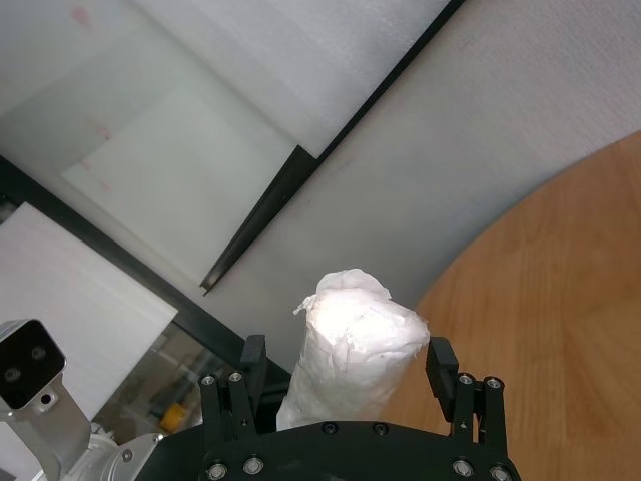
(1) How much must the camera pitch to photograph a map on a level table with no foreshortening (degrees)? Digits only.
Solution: 82
